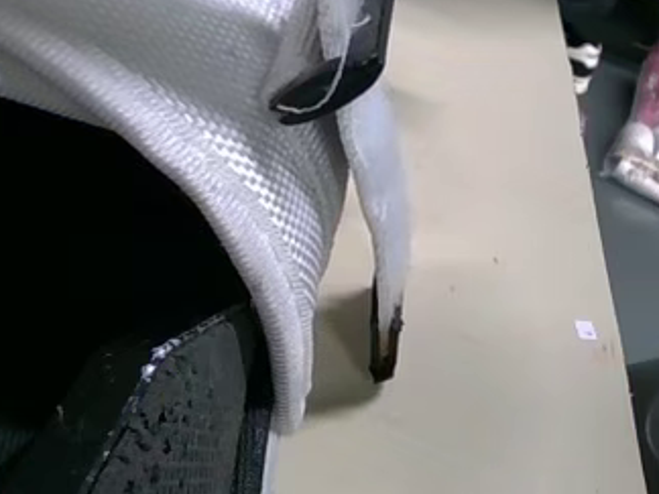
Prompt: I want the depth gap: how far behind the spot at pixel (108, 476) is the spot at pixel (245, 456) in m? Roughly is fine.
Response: 0.03

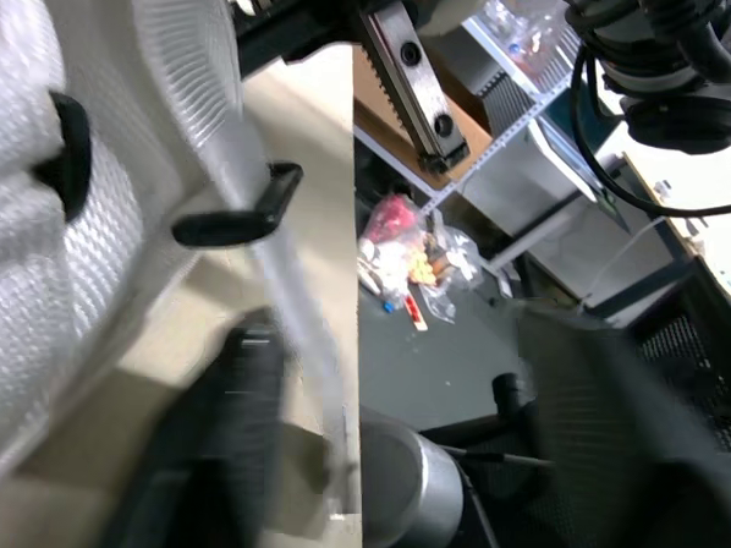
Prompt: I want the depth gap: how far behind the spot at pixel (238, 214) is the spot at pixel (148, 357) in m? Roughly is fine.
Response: 0.04

